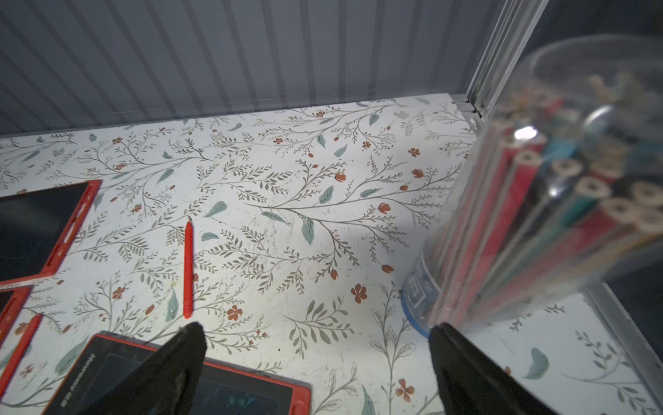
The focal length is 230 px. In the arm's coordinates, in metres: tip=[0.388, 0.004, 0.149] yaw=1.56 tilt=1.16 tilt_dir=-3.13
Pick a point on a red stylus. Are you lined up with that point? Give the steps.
Red stylus: at (187, 269)
Spot straight below the gripper: (332, 375)
Offset right in the image ≈ -0.160 m
Offset up in the image ≈ 0.090 m
Image right, in the arm's axes = (cos(yaw), sin(yaw)) = (cos(1.56), sin(1.56)) = (0.011, 1.000)
Image up, in the arm's axes = (-sin(yaw), cos(yaw)) = (-1.000, 0.011)
Move = offset right × image right + offset up × image up = -0.160 × (0.011, 1.000) + 0.090 × (-1.000, 0.011) = (-0.092, -0.159) m
Goal = tip + move = (0.388, 0.004) + (-0.092, -0.159) = (0.296, -0.155) m
Length of the move = √((-0.092)² + (-0.159)²) = 0.184 m
Lined up (within 0.02 m)? 0.184 ≥ 0.02, so no
